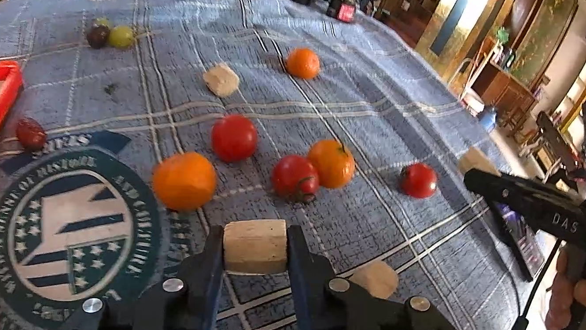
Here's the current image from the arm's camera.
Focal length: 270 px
[request] If a pan meant to centre the orange at (184, 179) went the wrong way, which edge of the view would the orange at (184, 179) drift toward, right or left?
[reply] Left
[request] Were the two exactly the same model, which would appear tinier in this gripper's view, the pale chunk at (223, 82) or the tan block at (255, 245)?
[reply] The pale chunk
